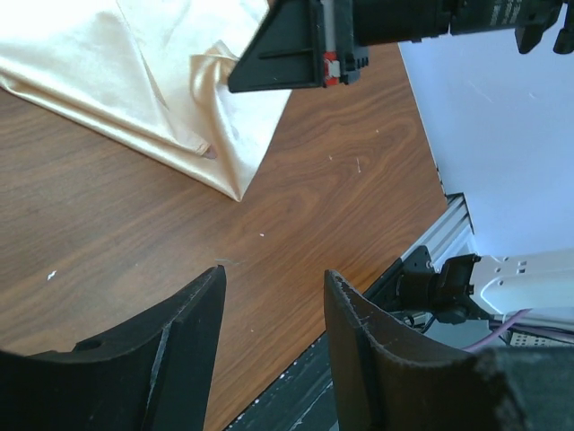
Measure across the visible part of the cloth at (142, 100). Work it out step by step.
Actual size ~ 24.0 cm
Endpoints: (30, 100), (286, 100)
Size in pixels = 286 - 30 = 256 px
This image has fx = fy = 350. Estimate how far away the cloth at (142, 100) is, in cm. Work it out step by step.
Distance from the camera = focal length * actual size / size in pixels = 350 * 24.0 / 256 = 32.8 cm
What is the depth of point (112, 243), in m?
0.32
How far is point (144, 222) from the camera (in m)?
0.34
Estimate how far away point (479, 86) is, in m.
0.63
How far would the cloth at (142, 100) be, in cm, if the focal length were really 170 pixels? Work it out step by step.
Distance from the camera = focal length * actual size / size in pixels = 170 * 24.0 / 256 = 15.9 cm
